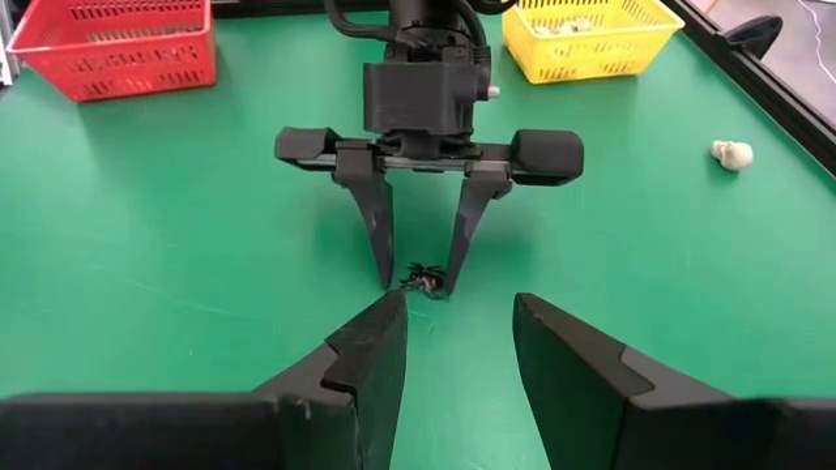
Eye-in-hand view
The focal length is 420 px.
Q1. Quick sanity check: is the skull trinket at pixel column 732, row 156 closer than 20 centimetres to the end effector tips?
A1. No.

